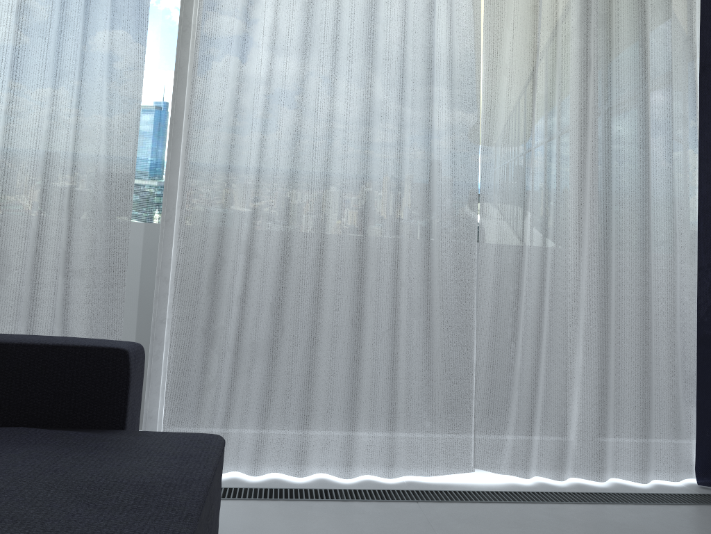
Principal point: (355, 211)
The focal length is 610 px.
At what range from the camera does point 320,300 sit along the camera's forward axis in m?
2.23

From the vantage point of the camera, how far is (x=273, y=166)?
7.62 feet

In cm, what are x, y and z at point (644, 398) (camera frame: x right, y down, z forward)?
(109, 70, 232)

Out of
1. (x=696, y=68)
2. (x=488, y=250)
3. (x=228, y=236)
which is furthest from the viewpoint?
(x=696, y=68)

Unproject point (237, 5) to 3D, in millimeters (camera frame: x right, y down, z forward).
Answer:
(-459, -802, 2380)

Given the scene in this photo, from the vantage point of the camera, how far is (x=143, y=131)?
240 cm

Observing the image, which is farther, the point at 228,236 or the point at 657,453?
the point at 657,453

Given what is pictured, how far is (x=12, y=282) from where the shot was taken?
7.19ft

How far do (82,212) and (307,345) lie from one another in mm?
946

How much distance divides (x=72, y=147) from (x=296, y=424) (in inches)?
50.5

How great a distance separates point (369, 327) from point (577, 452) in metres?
0.92

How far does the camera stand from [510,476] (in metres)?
2.33

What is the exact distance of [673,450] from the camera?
2.34 m

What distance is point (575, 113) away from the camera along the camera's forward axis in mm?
2437

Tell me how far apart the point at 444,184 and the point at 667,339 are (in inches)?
42.0

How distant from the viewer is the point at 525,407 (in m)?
2.30

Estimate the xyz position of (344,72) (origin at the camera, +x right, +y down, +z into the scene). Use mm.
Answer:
(-42, -543, 2392)

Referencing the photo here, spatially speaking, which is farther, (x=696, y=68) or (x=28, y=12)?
(x=696, y=68)

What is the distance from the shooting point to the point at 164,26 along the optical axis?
245 centimetres

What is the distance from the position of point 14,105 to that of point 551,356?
2.20 metres

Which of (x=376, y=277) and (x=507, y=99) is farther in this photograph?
(x=507, y=99)

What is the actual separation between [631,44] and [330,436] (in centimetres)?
195

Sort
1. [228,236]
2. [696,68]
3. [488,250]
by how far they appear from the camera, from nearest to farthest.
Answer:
[228,236] → [488,250] → [696,68]
